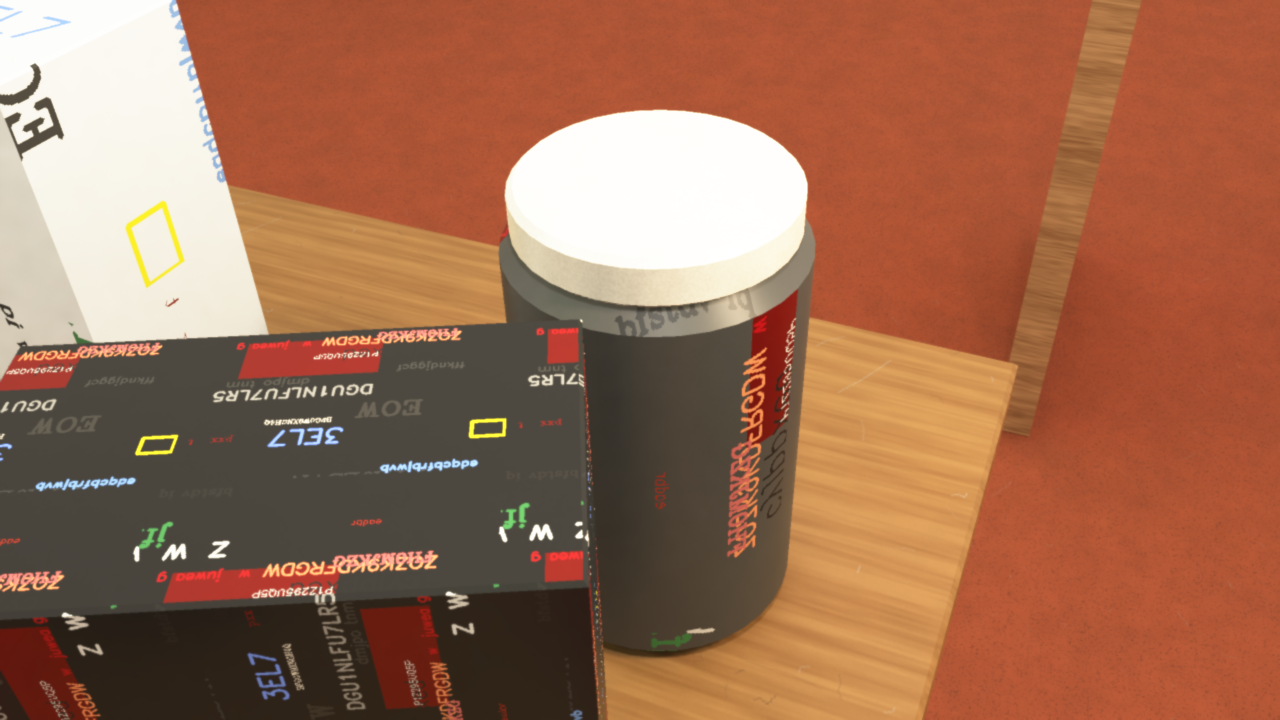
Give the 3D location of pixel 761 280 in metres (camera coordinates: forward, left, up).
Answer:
(0.294, -0.031, 0.020)

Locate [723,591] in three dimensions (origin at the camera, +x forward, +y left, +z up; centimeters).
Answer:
(35.6, -2.5, -7.1)

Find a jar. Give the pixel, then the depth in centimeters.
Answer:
(675, 353), 29.2 centimeters

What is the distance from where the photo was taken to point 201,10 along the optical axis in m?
2.404

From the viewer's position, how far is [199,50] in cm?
225.0

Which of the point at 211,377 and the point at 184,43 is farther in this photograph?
the point at 184,43

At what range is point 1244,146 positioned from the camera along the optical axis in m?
1.879

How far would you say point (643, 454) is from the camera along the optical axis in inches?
12.37

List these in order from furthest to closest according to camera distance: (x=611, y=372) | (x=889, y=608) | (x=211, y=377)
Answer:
1. (x=889, y=608)
2. (x=611, y=372)
3. (x=211, y=377)

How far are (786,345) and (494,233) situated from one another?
1.446m

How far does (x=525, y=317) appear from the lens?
0.306 m

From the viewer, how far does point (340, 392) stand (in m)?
0.204

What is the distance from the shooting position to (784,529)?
0.368 meters

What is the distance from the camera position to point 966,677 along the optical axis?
3.623ft

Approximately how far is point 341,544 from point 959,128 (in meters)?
1.907

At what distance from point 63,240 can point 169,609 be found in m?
0.169

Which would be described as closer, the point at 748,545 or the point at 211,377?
the point at 211,377

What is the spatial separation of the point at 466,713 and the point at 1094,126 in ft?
3.501
